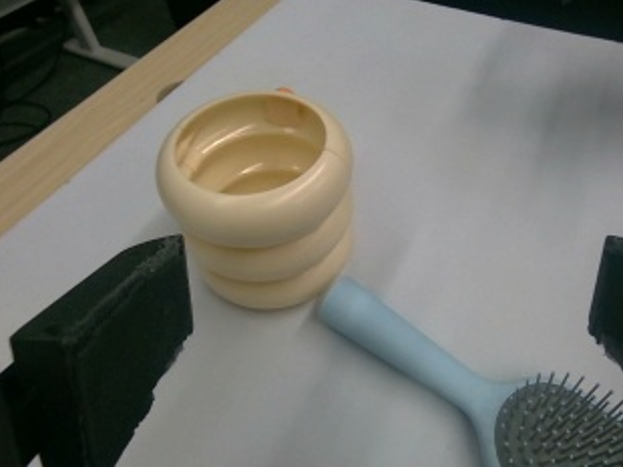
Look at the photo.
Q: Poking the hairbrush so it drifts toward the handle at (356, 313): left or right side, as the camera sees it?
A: Right.
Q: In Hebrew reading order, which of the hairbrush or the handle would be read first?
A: The hairbrush.
